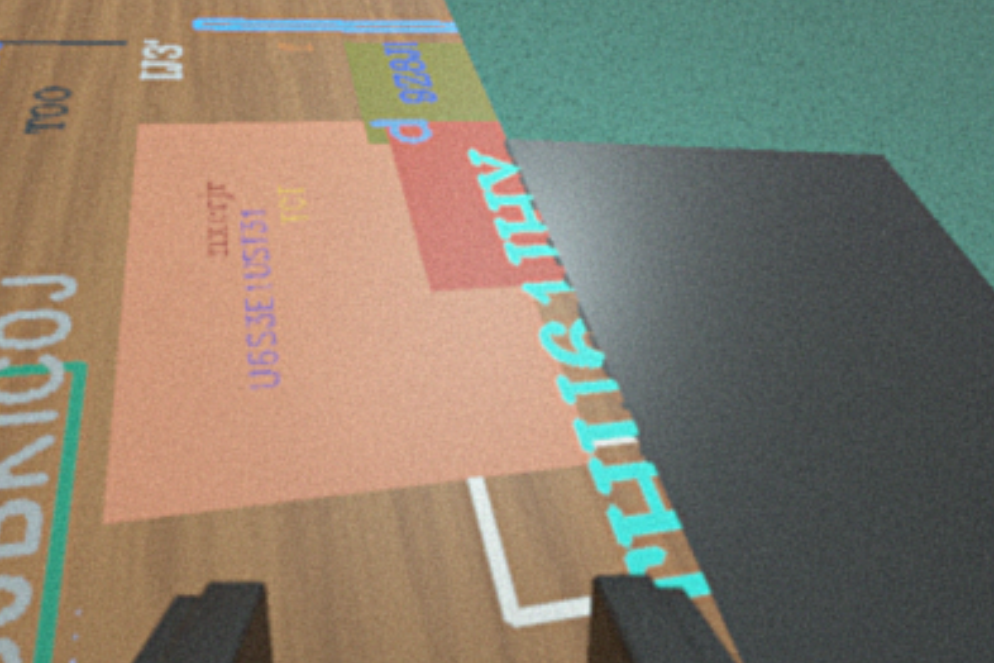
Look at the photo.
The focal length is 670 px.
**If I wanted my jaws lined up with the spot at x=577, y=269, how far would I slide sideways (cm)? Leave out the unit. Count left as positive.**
-4

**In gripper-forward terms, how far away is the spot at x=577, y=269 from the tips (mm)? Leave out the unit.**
92

